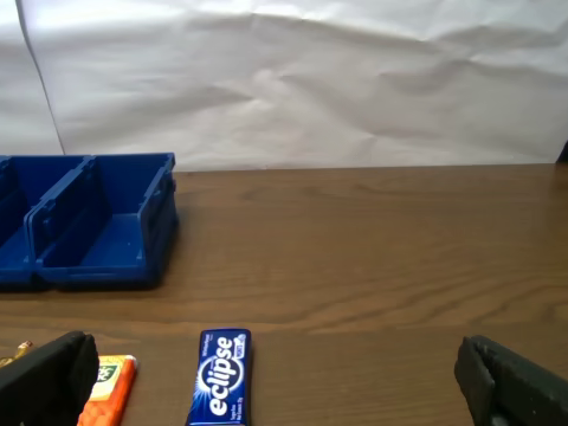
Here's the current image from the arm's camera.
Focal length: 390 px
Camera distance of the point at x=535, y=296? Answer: 369 millimetres
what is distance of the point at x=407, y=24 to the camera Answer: 519 millimetres
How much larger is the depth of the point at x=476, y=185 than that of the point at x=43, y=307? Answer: 241 millimetres
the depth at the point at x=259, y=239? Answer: 450 millimetres
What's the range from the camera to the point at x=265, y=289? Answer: 373 millimetres
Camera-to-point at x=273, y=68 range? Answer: 531 millimetres
